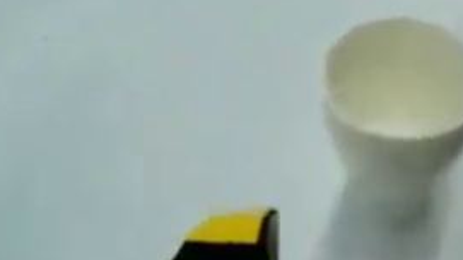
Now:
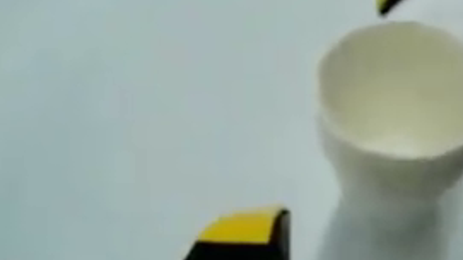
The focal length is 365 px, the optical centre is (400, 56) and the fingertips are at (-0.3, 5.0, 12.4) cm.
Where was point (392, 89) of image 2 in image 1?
[393, 78]
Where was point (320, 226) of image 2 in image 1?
[325, 210]
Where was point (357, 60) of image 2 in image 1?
[363, 50]
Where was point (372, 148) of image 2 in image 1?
[376, 130]
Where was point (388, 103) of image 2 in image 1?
[391, 86]
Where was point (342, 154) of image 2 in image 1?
[347, 137]
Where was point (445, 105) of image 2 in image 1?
[443, 87]
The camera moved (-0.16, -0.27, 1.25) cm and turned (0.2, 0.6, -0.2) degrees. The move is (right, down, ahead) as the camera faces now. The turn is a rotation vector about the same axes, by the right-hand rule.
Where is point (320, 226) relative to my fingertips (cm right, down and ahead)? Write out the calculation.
In image 1: (325, 210)
Lens distortion: too large to triangulate
Depth ≈ 20.6 cm
Right of the camera ≈ -5.0 cm
Down from the camera ≈ 10.6 cm
Offset = (right, down, depth) − fingertips = (-5.0, 10.6, 20.6) − (-0.3, 5.0, 12.4) = (-4.7, 5.6, 8.2) cm
Is that point where the fingertips would close? no
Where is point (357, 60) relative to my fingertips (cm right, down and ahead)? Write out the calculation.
In image 1: (363, 50)
Lens distortion: small
Corrected for the turn = (363, 50) rotated by (-0.2, -0.6, 0.2) degrees = (359, 51)
Disparity in y = 51 − 60 = -9 px, too small to triangulate
Depth ≈ 16.2 cm
Right of the camera = (x − centre x) × depth / focal length = (357 − 400) × 16.2 / 365 = -1.9 cm
Down from the camera = (y − centre y) × depth / focal length = (60 − 56) × 16.2 / 365 = 0.2 cm
Offset = (right, down, depth) − fingertips = (-1.9, 0.2, 16.2) − (-0.3, 5.0, 12.4) = (-1.6, -4.8, 3.8) cm
Is that point where the fingertips would close? no
